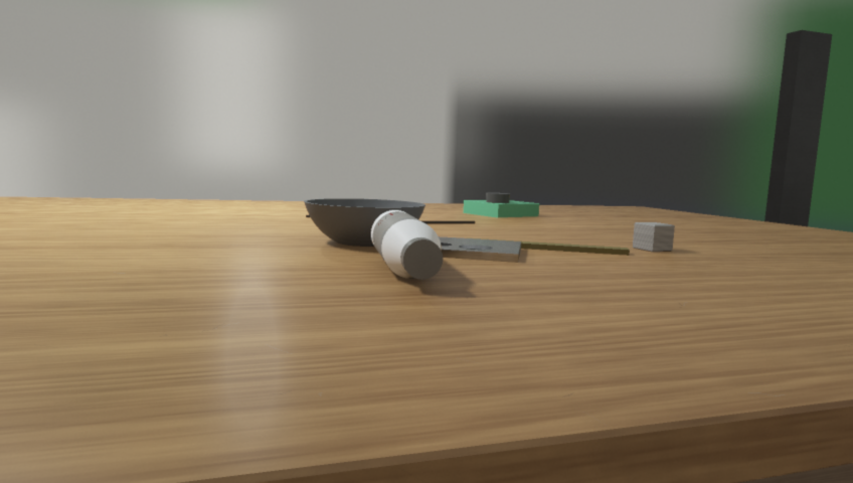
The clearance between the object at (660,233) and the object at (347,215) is 261 millimeters.
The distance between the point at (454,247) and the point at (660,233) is 264 millimeters.
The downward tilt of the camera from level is 8°.
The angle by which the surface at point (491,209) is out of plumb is 1°.
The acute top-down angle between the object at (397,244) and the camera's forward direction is 11°.
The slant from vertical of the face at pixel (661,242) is 0°.
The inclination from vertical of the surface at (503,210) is 0°.
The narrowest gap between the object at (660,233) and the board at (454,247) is 153 millimeters.
